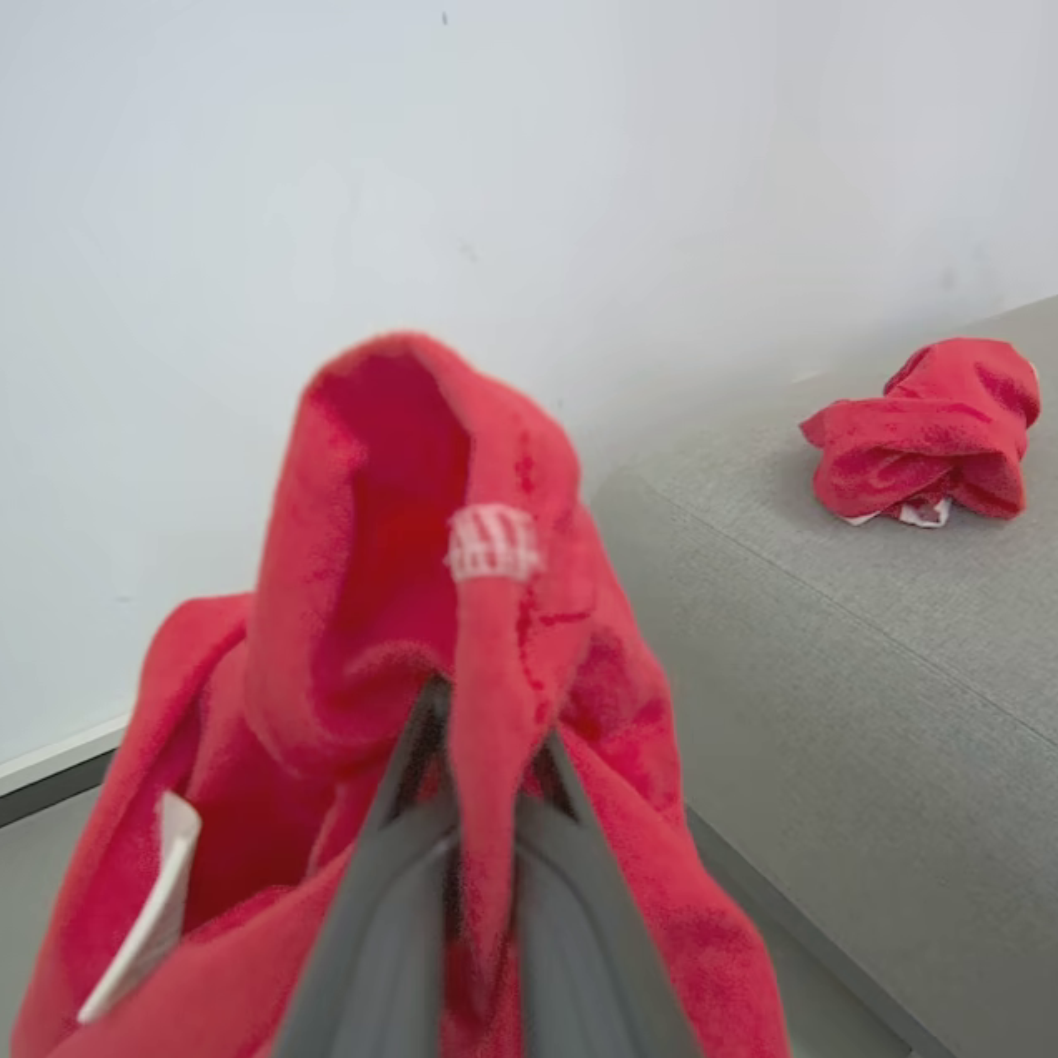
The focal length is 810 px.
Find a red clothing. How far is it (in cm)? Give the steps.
Location: (919, 444)
Edge pixels: (920, 350), (920, 504)
Size in pixels = 504 − 350 = 154 px
Real size ≈ 10.0 cm
Distance from the camera = focal length × real size ÷ size in pixels = 810 × 10.0 ÷ 154 = 52.6 cm
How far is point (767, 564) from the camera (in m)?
0.55
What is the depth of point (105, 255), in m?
0.55
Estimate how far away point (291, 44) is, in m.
0.54
